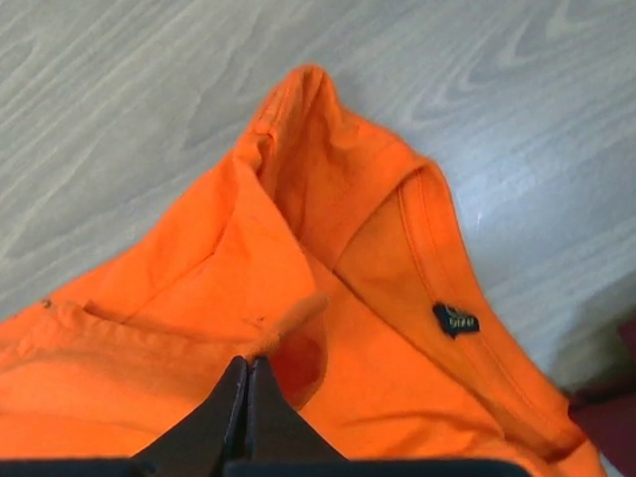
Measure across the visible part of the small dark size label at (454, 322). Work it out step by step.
True size ≈ 1.9 cm
Endpoints: (435, 315), (477, 331)
Apparent size = √((477 - 435)² + (331 - 315)²) = 45 px
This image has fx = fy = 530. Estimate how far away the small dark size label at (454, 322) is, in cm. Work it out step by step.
Distance from the camera = focal length · true size / apparent size = 530 · 1.9 / 45 = 22.4 cm
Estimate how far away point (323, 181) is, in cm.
25.5
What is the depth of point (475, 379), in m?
0.241
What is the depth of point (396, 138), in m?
0.243
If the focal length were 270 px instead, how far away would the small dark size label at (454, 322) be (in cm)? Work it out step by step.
Distance from the camera = focal length · true size / apparent size = 270 · 1.9 / 45 = 11.4 cm
